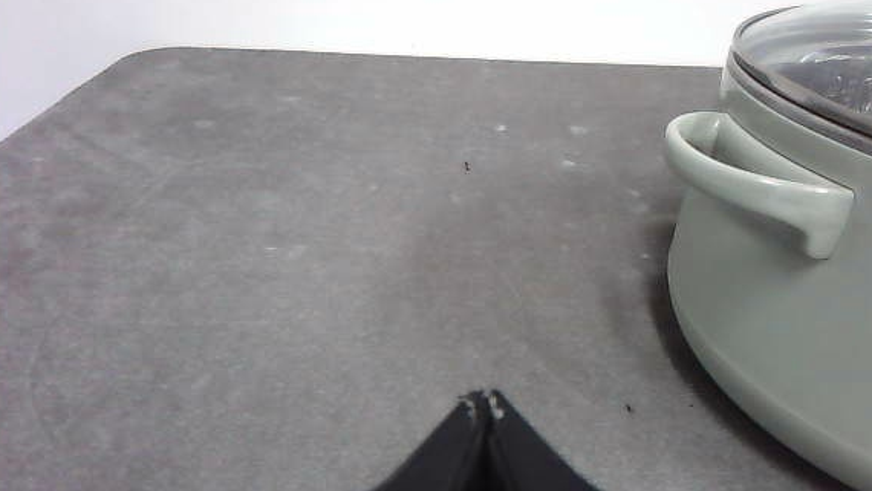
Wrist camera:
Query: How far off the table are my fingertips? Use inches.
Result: around 4.7 inches
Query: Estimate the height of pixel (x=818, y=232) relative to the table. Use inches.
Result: around 4.3 inches
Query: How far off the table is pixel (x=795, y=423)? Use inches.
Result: around 1.3 inches
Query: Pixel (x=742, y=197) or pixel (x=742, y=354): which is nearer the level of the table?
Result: pixel (x=742, y=354)
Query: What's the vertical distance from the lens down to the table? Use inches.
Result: around 8.4 inches
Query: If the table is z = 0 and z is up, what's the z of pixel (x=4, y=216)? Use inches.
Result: around 0.0 inches
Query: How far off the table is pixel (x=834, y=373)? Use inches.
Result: around 2.4 inches
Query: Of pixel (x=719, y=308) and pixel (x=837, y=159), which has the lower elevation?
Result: pixel (x=719, y=308)
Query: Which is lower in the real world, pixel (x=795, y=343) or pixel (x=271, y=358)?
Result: pixel (x=271, y=358)
